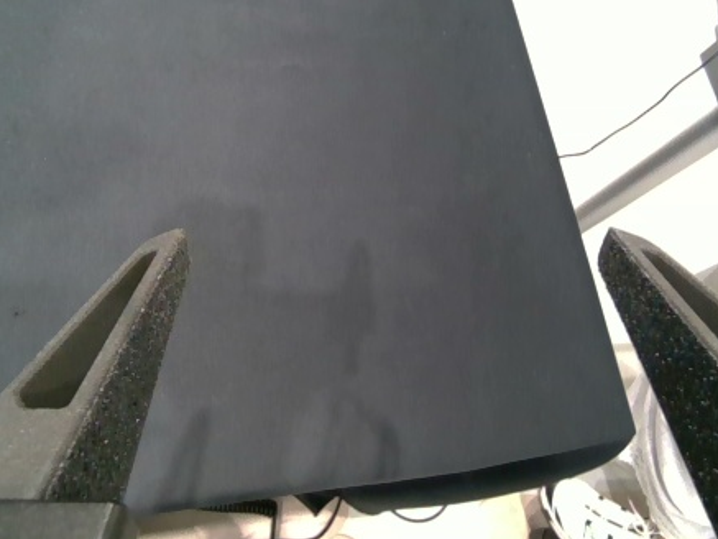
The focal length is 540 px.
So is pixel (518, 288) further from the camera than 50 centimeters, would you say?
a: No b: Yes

a

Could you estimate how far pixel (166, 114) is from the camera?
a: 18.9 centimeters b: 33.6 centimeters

b

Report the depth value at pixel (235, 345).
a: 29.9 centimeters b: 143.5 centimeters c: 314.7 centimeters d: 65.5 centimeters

a

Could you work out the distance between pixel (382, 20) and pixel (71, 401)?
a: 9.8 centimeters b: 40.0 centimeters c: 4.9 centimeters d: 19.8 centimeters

b

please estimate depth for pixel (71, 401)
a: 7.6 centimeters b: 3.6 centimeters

a

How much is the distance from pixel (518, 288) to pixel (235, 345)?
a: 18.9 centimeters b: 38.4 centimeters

a

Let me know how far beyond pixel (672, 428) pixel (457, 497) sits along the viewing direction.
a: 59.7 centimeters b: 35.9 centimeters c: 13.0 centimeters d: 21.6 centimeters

d

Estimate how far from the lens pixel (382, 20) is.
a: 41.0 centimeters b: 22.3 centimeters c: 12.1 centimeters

a

